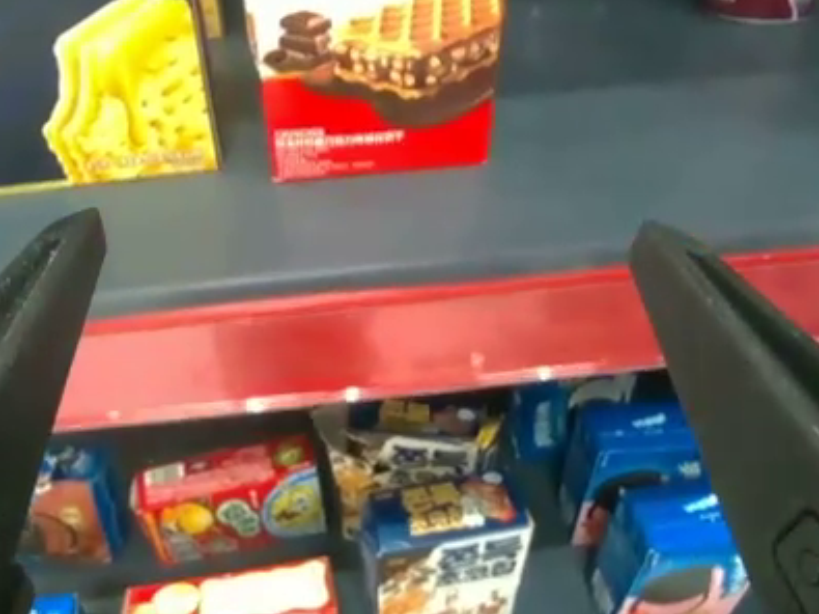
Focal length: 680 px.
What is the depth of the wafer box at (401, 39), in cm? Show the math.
Physical size ≈ 9.5 cm
Edges: (251, 39), (500, 39)
Size in pixels = 500 - 251 = 249 px
Depth = focal length * physical size / size in pixels = 680 * 9.5 / 249 = 25.9 cm
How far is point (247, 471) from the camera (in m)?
0.563
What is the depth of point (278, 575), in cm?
49.3
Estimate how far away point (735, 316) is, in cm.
9.9
